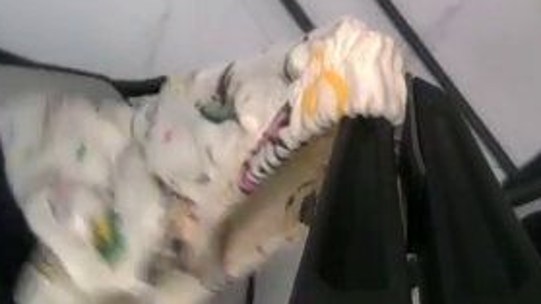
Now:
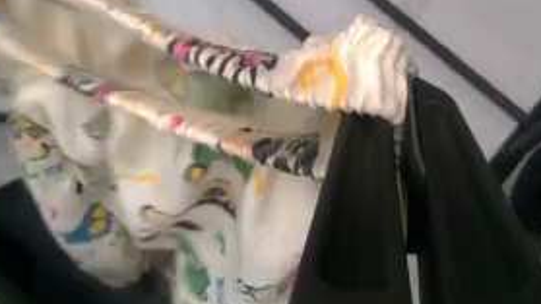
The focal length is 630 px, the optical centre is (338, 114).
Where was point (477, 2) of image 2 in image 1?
[495, 46]
